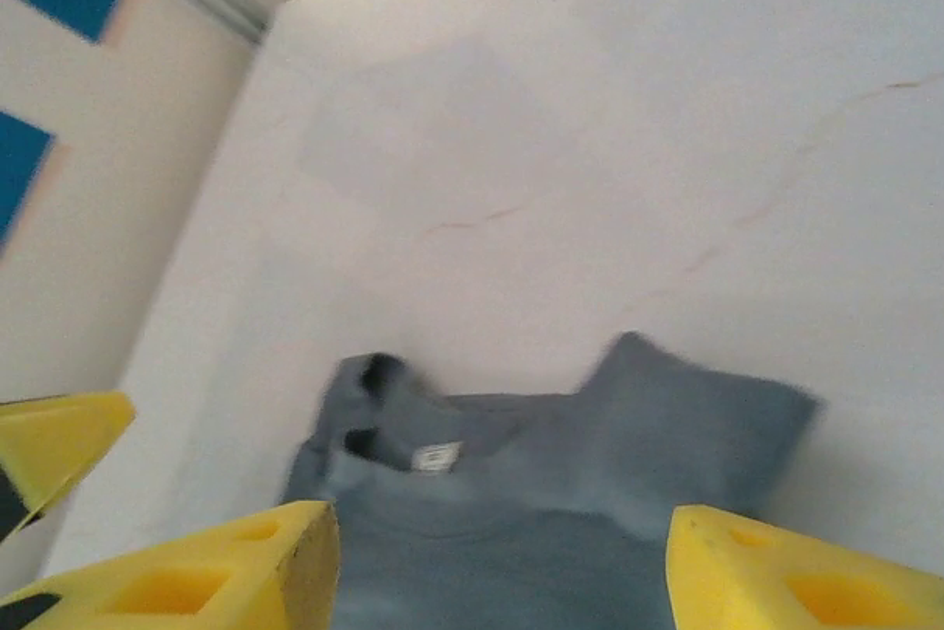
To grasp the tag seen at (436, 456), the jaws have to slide left.
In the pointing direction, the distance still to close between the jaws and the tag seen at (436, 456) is 14.8 centimeters.
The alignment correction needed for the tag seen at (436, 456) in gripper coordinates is 2.9 centimeters left and 10.9 centimeters down.
